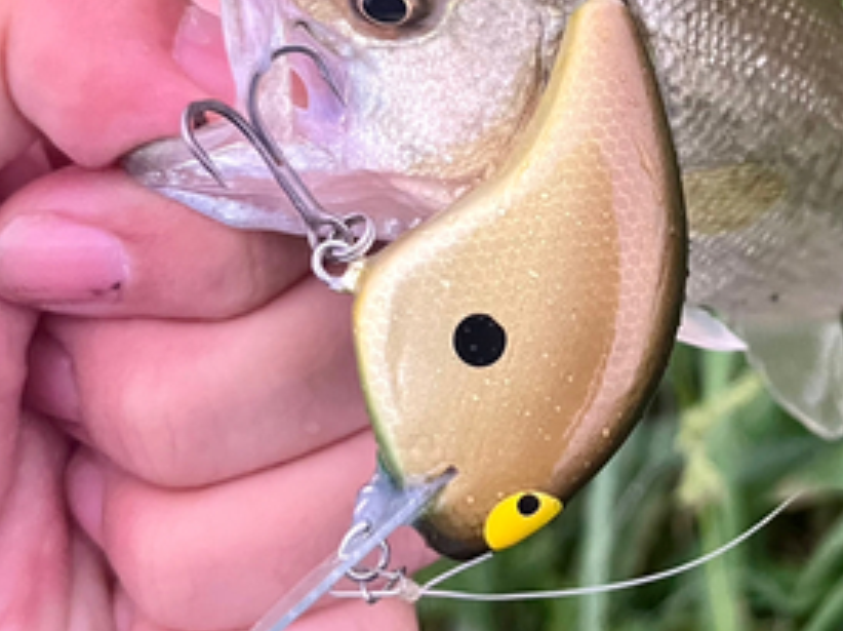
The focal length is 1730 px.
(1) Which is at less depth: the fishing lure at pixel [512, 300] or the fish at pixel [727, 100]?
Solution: the fishing lure
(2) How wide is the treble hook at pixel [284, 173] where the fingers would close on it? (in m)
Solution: ~0.014 meters
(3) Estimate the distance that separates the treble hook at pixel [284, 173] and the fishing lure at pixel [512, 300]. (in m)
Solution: ~0.025 meters
